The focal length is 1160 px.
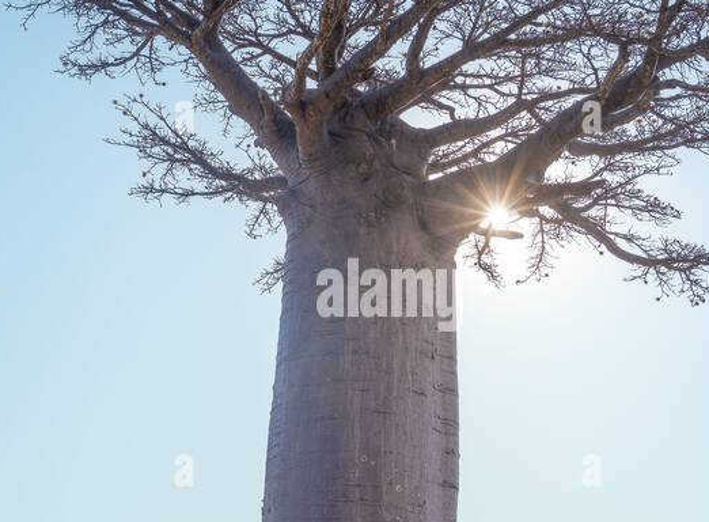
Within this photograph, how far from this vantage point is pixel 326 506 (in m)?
6.63

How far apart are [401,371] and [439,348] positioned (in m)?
0.49

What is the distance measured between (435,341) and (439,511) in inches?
44.2

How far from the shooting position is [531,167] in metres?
8.59

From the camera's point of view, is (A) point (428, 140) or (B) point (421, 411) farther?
(A) point (428, 140)

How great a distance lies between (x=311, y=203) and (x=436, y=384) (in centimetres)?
152

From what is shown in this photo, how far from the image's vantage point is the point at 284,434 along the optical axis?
699cm

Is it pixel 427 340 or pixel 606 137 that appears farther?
pixel 606 137

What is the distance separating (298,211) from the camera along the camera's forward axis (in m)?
7.94

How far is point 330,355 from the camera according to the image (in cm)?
709

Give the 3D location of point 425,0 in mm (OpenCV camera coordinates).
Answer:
(466, -1669, 7638)

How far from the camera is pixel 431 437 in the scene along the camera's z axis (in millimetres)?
7167

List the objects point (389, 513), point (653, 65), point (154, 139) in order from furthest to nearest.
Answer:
point (154, 139), point (653, 65), point (389, 513)

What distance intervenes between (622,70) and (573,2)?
2.04 ft

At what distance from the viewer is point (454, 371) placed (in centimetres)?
764

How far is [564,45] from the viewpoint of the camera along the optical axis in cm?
880

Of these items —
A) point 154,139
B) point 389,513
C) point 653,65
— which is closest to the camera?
point 389,513

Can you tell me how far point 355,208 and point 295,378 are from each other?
1312 millimetres

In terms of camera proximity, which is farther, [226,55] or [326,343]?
[226,55]

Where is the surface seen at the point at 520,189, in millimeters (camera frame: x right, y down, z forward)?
(1250, -529, 8721)

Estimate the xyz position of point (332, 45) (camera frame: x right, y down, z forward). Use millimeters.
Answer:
(-144, -1426, 7888)

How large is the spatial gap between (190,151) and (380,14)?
242 cm

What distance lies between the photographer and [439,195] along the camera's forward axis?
8.30m
